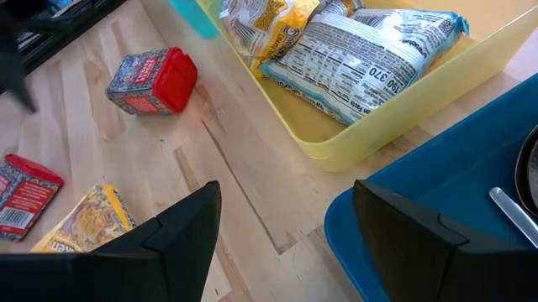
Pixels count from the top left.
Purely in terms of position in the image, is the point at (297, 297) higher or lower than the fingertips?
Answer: In the image, the point at (297, 297) appears lower than the fingertips.
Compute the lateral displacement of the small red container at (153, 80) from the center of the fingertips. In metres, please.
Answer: 0.130 m to the left.
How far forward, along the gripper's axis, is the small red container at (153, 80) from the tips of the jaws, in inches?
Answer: Estimated 7.7 in.
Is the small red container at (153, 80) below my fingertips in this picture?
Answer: No.
